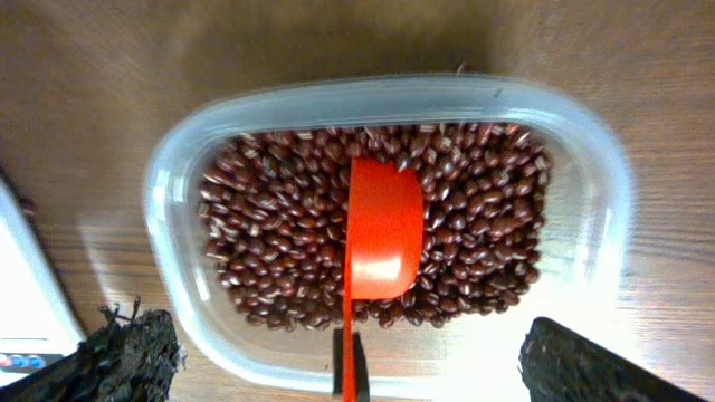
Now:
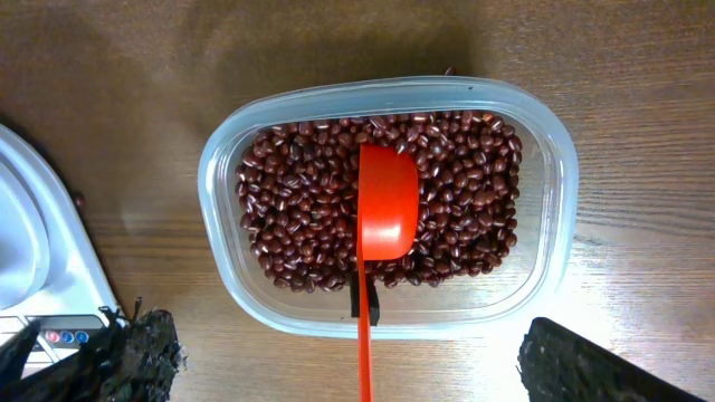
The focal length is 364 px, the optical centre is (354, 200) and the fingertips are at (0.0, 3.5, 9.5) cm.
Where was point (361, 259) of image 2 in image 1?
[348, 299]
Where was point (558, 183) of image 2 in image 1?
[601, 205]
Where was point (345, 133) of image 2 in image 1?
[333, 144]
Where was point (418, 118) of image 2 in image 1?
[425, 129]
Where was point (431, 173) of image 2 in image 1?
[439, 195]
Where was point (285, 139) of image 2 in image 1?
[257, 149]
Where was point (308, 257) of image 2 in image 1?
[288, 290]
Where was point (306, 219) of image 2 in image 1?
[285, 245]
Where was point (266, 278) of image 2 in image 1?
[236, 314]
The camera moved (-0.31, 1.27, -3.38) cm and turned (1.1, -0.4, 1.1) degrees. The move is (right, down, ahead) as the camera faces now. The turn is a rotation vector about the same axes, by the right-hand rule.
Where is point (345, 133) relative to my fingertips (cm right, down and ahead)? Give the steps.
Same point in image 1: (333, 144)
Lens distortion: small
Corrected for the turn = (333, 144) rotated by (-1.1, 0.4, -1.1) degrees = (335, 152)
Shift in y = 152 - 133 = 19 px
Pixels from centre = 152 - 200 = -48 px
Depth = (focal length · move down - pixels from centre · move ahead) / shift = (364 · 1.27 - (-48) · (-3.38)) / 19 = (462.28 - 162.24) / 19 = 300.04 / 19 = 15.8 cm
Right of the camera = (x - centre x) · depth / focal length = (345 - 354) · 15.8 / 364 = -0.4 cm
Down from the camera = (y - centre y) · depth / focal length = (133 - 200) · 15.8 / 364 = -2.9 cm
From the fingertips = (right, down, depth) - fingertips = (-0.4, -2.9, 15.8) - (0.0, 3.5, 9.5) = (-0.4, -6.4, 6.3) cm
Would the fingertips close on that exact spot? no
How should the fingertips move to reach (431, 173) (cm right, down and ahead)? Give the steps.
Same point in image 1: (439, 195)
Lens distortion: small
Corrected for the turn = (439, 195) rotated by (-1.1, 0.4, -1.1) degrees = (442, 200)
Shift in y = 200 - 173 = 27 px
Pixels from centre = 200 - 200 = 0 px
Depth = (focal length · move down - pixels from centre · move ahead) / shift = (364 · 1.27 - 0 · (-3.38)) / 27 = (462.28 - 0) / 27 = 462.28 / 27 = 17.1 cm
Right of the camera = (x - centre x) · depth / focal length = (431 - 354) · 17.1 / 364 = 3.6 cm
Down from the camera = (y - centre y) · depth / focal length = (173 - 200) · 17.1 / 364 = -1.3 cm
From the fingertips = (right, down, depth) - fingertips = (3.6, -1.3, 17.1) - (0.0, 3.5, 9.5) = (3.6, -4.8, 7.6) cm
Would the fingertips close on that exact spot? no
